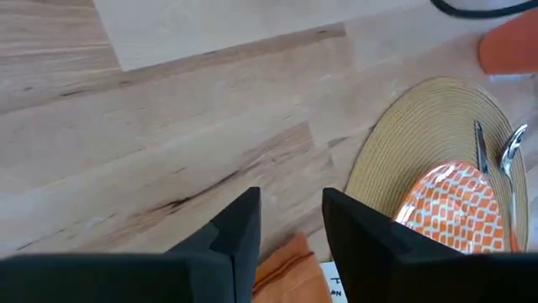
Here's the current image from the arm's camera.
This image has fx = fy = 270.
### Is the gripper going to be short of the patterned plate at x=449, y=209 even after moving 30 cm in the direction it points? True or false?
false

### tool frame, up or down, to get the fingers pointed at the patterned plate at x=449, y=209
Down.

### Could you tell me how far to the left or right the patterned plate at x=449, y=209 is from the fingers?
0.174 m to the right.

